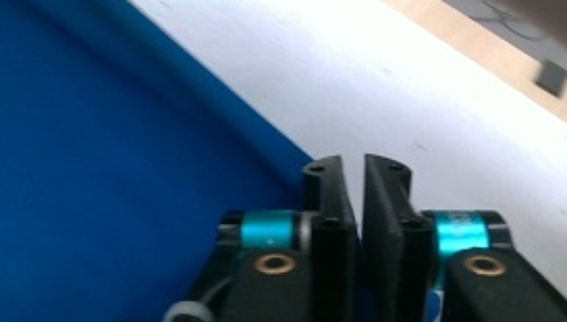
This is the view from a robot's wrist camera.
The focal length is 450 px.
1. What distance separates the spot at pixel 285,84 from the camera?
Approximately 20.5 centimetres.
2. Is it more than 17 centimetres from the camera to the spot at pixel 430,84?
Yes.
3. What's the range from the camera to the spot at pixel 337,237?
Approximately 8.3 centimetres.
